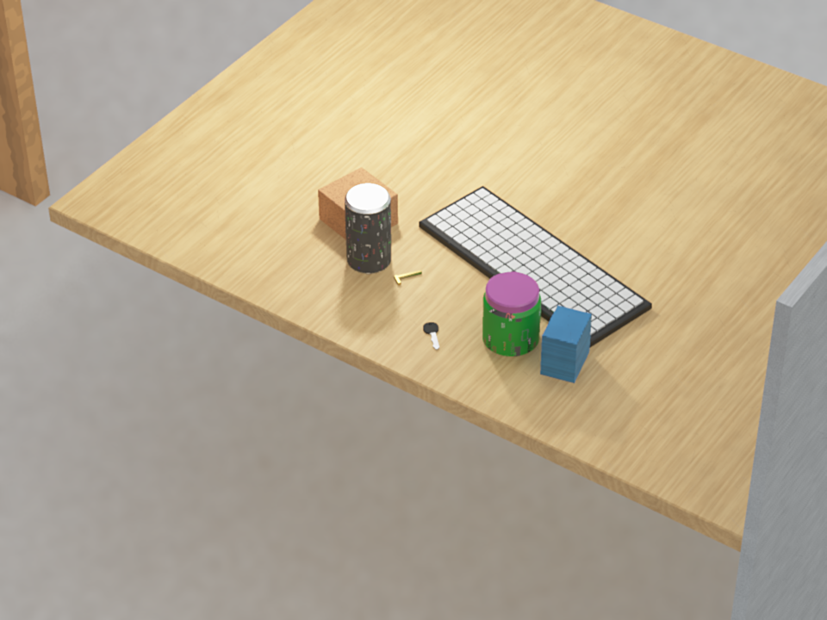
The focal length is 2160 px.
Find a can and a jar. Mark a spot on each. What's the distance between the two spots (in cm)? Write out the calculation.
Can: pixel (368, 228), depth ≈ 309.2 cm
Jar: pixel (511, 314), depth ≈ 296.8 cm
Difference in the image plane ≈ 23.3 cm
Depth difference = 309.2 − 296.8 = 12.4 cm
Total distance = √(difference in the image plane² + depth difference²) = √(23.3² + 12.4²) = 26.4 cm
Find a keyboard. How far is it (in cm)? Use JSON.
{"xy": [536, 256], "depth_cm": 315.7}
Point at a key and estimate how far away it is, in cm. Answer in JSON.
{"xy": [432, 332], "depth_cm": 305.7}
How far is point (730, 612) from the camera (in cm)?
371.6
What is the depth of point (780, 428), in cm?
262.9
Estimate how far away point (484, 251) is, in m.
3.17
